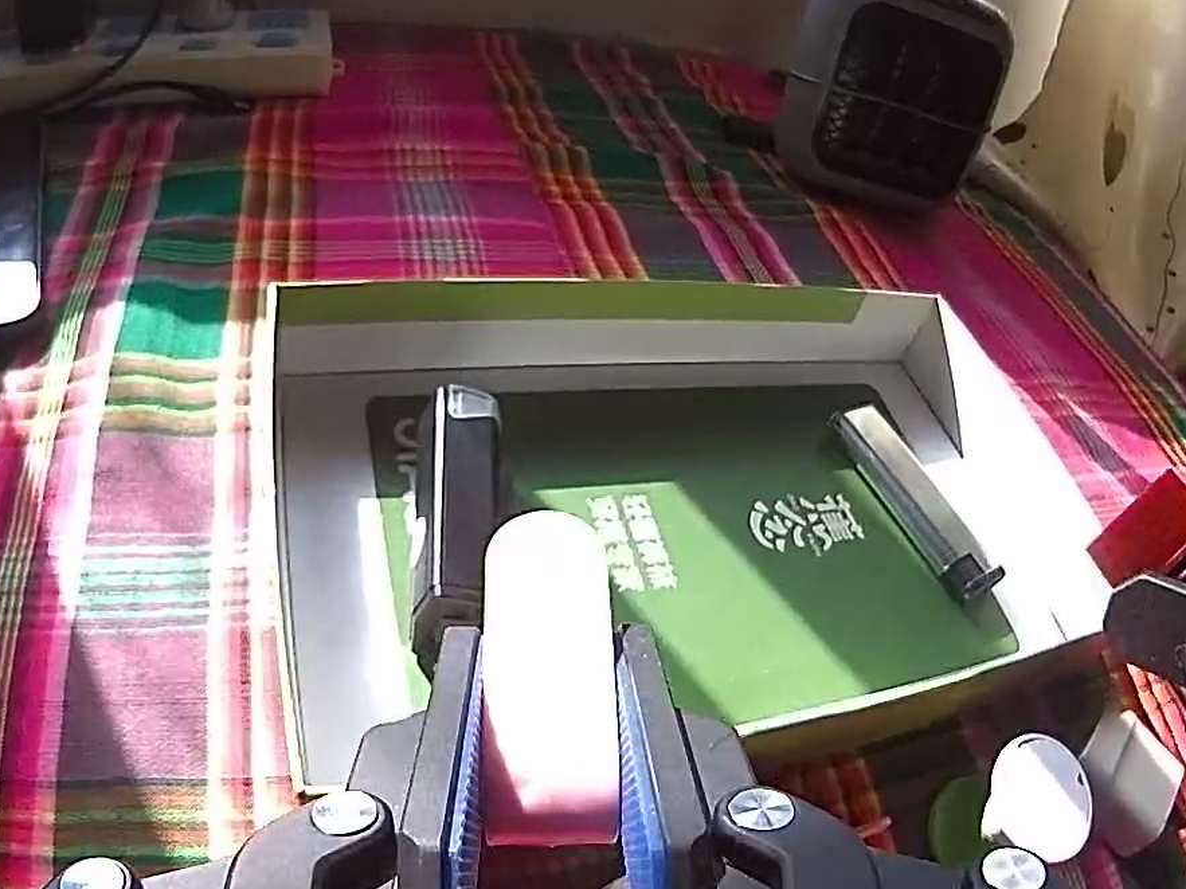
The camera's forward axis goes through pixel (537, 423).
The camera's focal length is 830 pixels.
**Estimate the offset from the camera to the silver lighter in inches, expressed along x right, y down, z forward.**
(4.8, 0.8, 9.7)

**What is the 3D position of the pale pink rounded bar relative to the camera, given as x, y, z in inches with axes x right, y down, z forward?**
(0.0, 1.3, 4.4)

